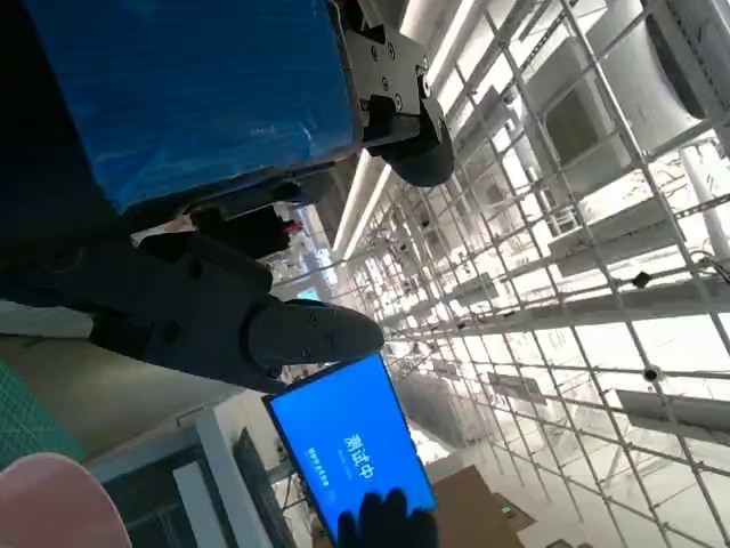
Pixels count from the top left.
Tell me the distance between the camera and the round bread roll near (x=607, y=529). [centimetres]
There isn't a round bread roll in this view.
